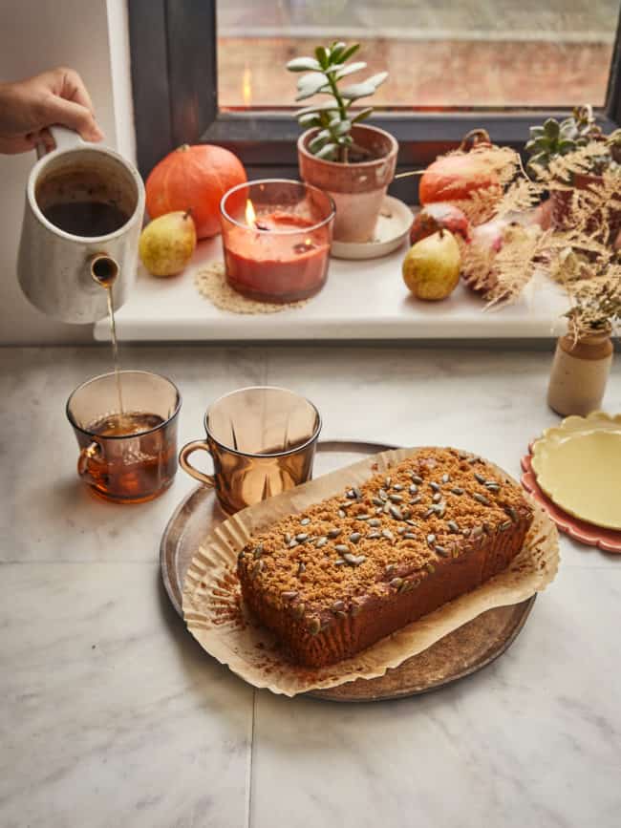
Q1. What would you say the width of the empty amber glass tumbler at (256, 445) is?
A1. 9.2 cm

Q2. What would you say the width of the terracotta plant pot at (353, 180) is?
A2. 11.0 cm

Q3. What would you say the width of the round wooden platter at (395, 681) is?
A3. 25.7 cm

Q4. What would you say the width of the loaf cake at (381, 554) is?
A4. 10.8 cm

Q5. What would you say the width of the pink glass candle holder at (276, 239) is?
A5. 11.6 cm

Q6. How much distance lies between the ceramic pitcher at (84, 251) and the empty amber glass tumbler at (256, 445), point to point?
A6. 21.3 cm

